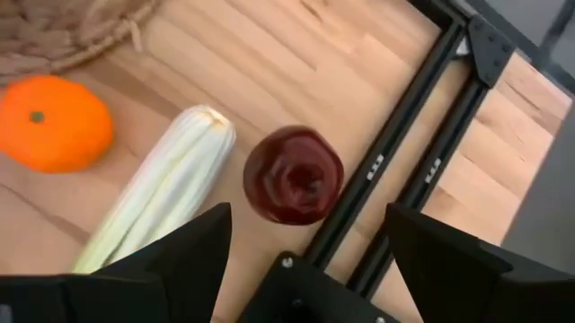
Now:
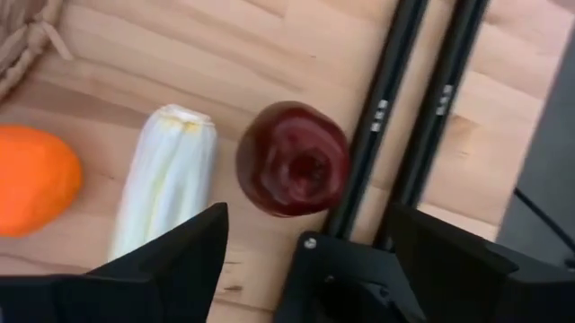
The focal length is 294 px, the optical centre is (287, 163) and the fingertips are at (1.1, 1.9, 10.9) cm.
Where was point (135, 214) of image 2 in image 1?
[143, 187]
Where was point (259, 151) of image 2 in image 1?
[267, 157]
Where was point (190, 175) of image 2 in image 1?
[205, 162]
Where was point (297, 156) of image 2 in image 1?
[299, 166]
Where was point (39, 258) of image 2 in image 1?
[43, 206]
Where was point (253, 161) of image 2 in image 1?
[261, 164]
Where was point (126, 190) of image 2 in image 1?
[143, 165]
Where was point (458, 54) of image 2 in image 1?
[450, 138]
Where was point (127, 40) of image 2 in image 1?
[189, 52]
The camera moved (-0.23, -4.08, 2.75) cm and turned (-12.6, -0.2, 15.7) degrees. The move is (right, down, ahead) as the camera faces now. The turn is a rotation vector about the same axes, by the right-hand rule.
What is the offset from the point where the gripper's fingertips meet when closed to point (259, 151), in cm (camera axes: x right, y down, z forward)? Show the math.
In image 1: (267, 157)
Lens distortion: small
Corrected for the turn = (267, 157) rotated by (12.6, 0.2, -15.7) degrees = (258, 98)
Parallax in y = 98 − 151 = -53 px
Pixels from centre = 98 − 163 = -65 px
Depth = (focal length × move down − pixels from centre × move ahead) ÷ parallax = (294 × (-4.08) − (-65) × 2.75) ÷ (-53) = (-1199.52 − (-178.75)) ÷ (-53) = -1020.77 ÷ (-53) = 19.3 cm
Right of the camera = (x − centre x) × depth ÷ focal length = (259 − 287) × 19.3 ÷ 294 = -1.8 cm
Down from the camera = (y − centre y) × depth ÷ focal length = (151 − 163) × 19.3 ÷ 294 = -0.8 cm
Offset = (right, down, depth) − fingertips = (-1.8, -0.8, 19.3) − (1.1, 1.9, 10.9) = (-2.9, -2.7, 8.4) cm
Between the fingers? no
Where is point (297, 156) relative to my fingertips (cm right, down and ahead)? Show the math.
In image 1: (299, 166)
Lens distortion: small
Corrected for the turn = (299, 166) rotated by (12.6, 0.2, -15.7) degrees = (292, 98)
Parallax in y = 98 − 156 = -58 px
Pixels from centre = 98 − 163 = -65 px
Depth = (focal length × move down − pixels from centre × move ahead) ÷ parallax = (294 × (-4.08) − (-65) × 2.75) ÷ (-58) = (-1199.52 − (-178.75)) ÷ (-58) = -1020.77 ÷ (-58) = 17.6 cm
Right of the camera = (x − centre x) × depth ÷ focal length = (297 − 287) × 17.6 ÷ 294 = 0.6 cm
Down from the camera = (y − centre y) × depth ÷ focal length = (156 − 163) × 17.6 ÷ 294 = -0.4 cm
Offset = (right, down, depth) − fingertips = (0.6, -0.4, 17.6) − (1.1, 1.9, 10.9) = (-0.5, -2.3, 6.7) cm
Between the fingers? no
